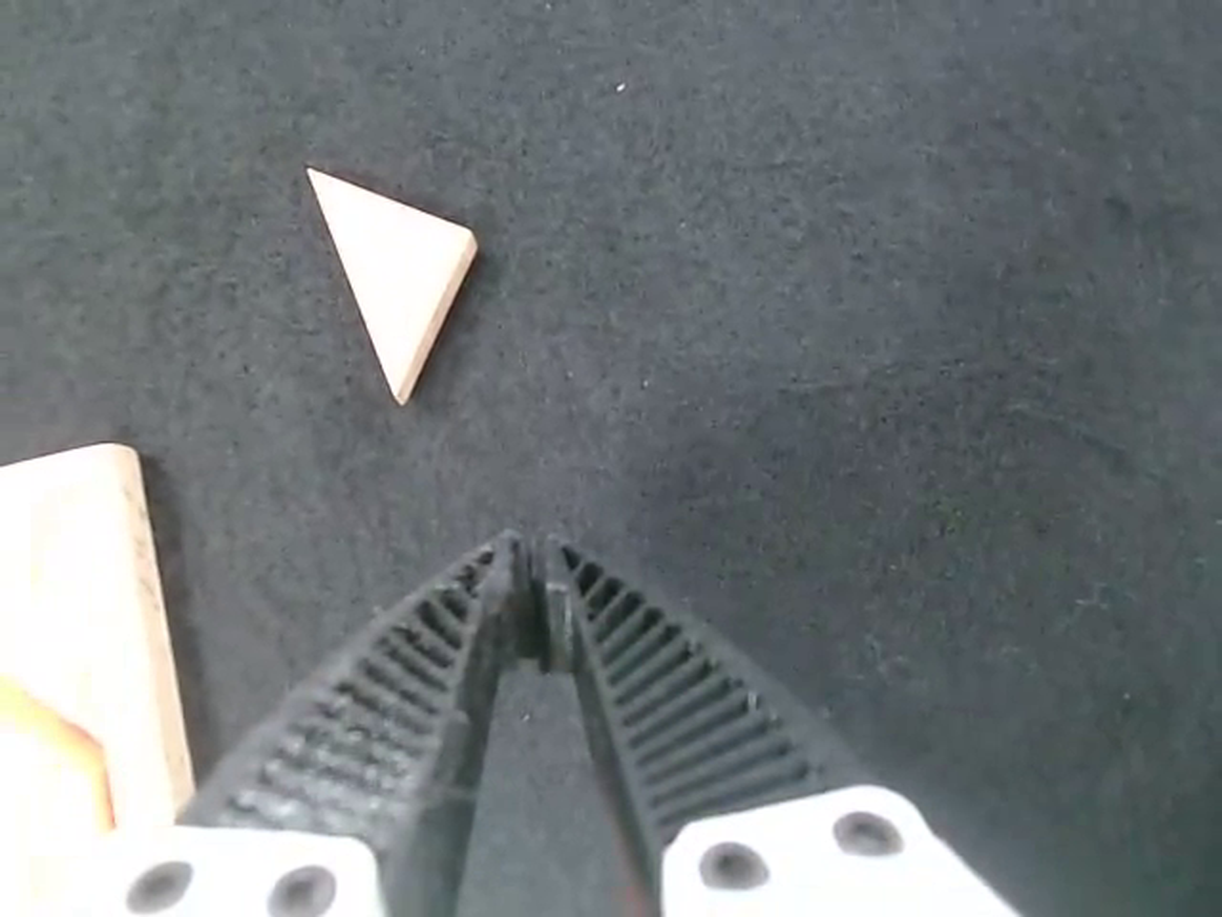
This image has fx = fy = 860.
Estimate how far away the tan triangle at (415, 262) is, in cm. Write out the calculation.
Actual span ~ 2.5 cm
Edges: (352, 287), (476, 239)
Apparent span = sqrt((476 - 352)**2 + (287 - 239)**2) = 133 px
Depth = focal length * actual span / apparent span = 860 * 2.5 / 133 = 16.2 cm
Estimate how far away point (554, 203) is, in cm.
17.2
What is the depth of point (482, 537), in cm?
16.3
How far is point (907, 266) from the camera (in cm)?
16.7
